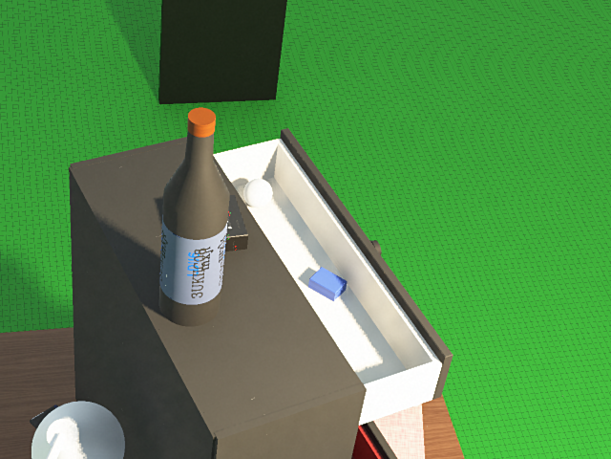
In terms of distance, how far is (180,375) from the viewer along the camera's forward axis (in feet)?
4.88

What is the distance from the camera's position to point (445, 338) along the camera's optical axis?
3.34 m

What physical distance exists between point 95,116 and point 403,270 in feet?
3.54

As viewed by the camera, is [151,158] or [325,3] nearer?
[151,158]

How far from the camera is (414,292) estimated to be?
345.2 cm

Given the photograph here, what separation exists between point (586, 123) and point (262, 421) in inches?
112.72

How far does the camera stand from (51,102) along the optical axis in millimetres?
3865

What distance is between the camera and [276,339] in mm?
1542

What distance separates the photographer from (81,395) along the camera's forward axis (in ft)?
6.65

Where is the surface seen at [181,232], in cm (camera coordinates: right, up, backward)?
(-14.1, -0.4, -143.4)

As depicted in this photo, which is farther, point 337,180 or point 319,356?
point 337,180

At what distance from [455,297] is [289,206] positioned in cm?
166.6

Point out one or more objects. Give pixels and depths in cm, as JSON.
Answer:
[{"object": "block", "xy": [327, 284], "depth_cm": 172.8}, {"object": "ball", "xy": [258, 193], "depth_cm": 182.1}]

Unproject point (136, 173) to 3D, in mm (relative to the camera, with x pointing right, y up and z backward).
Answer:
(-234, 77, -1732)

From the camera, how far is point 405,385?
1.57 m

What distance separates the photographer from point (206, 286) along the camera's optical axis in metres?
1.50

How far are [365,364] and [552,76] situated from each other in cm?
279.7
